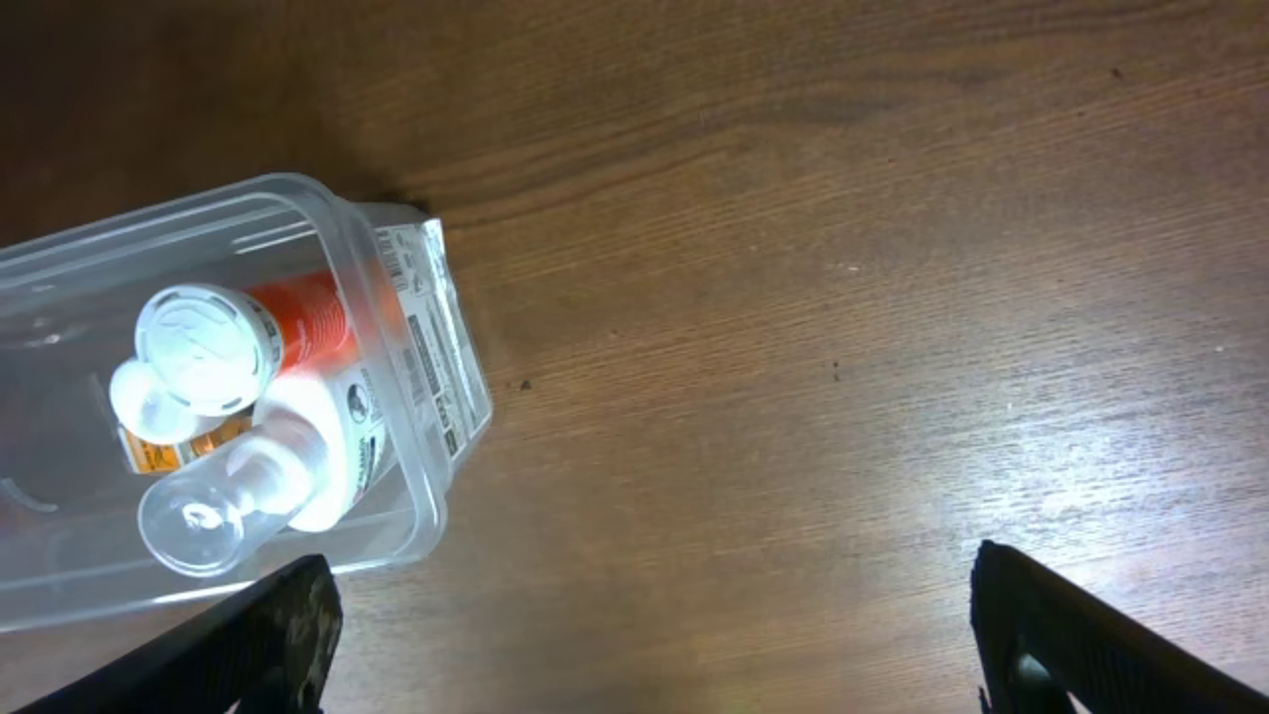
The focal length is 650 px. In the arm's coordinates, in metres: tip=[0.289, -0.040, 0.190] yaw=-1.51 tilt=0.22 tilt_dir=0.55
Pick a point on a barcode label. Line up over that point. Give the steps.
Barcode label: pixel (427, 340)
Spot straight below the gripper: (677, 327)
Gap right in the picture: about -0.092 m
Gap up in the picture: about 0.004 m
Picture right, in the arm's axes = (cos(yaw), sin(yaw)) = (cos(-1.51), sin(-1.51)) = (0.061, -0.998)
Picture up, in the arm's axes = (-sin(yaw), cos(yaw)) = (0.998, 0.061)
Move = gap right * picture right + gap up * picture up = -0.092 * (0.061, -0.998) + 0.004 * (0.998, 0.061) = (-0.002, 0.092) m
Target = tip + move = (0.289, -0.040) + (-0.002, 0.092) = (0.287, 0.052) m
Length of the move = sqrt((-0.002)^2 + 0.092^2) = 0.092 m
Lined up already (within 0.02 m)? 0.092 >= 0.02, so no
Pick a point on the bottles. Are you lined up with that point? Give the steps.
Bottles: pixel (282, 469)
Spot straight below the gripper: (677, 327)
Gap right in the picture: about -0.116 m
Gap up in the picture: about -0.024 m
Picture right, in the arm's axes = (cos(yaw), sin(yaw)) = (cos(-1.51), sin(-1.51)) = (0.061, -0.998)
Picture up, in the arm's axes = (-sin(yaw), cos(yaw)) = (0.998, 0.061)
Move = gap right * picture right + gap up * picture up = -0.116 * (0.061, -0.998) + (-0.024) * (0.998, 0.061) = (-0.031, 0.114) m
Target = tip + move = (0.289, -0.040) + (-0.031, 0.114) = (0.258, 0.074) m
Length of the move = sqrt((-0.031)^2 + 0.114^2) = 0.118 m
Lined up (within 0.02 m)? 0.118 >= 0.02, so no
